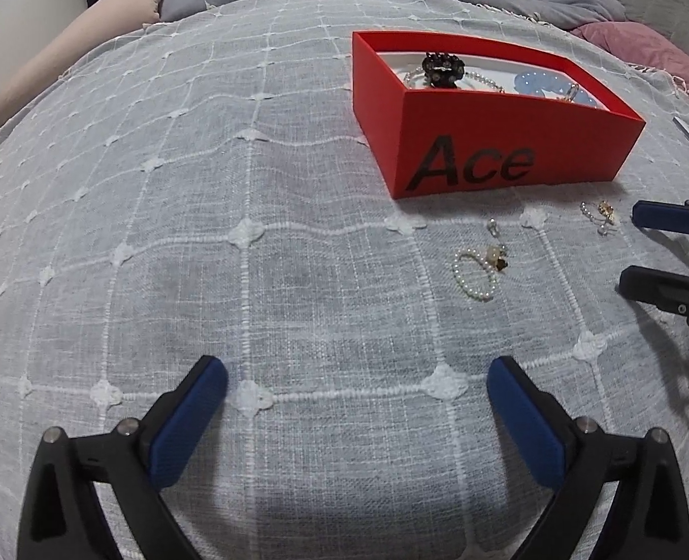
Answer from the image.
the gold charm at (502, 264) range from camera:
123 mm
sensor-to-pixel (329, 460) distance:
88 mm
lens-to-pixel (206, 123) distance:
182 mm
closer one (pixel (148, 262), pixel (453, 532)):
pixel (453, 532)
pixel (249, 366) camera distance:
106 mm
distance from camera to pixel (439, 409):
95 mm
